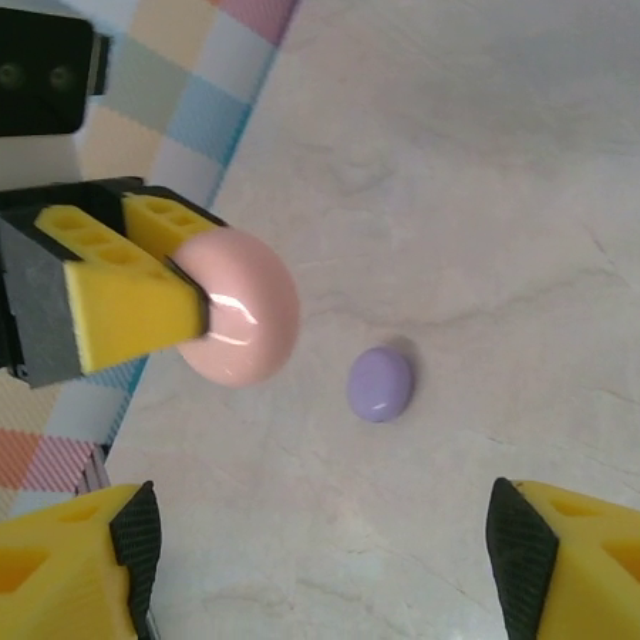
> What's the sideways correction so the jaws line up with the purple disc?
The lateral offset of the purple disc from the gripper fingertips is 4.0 centimeters right.
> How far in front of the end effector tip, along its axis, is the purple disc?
Along where the gripper points, the separation between its tips and the purple disc is 22.7 centimeters.
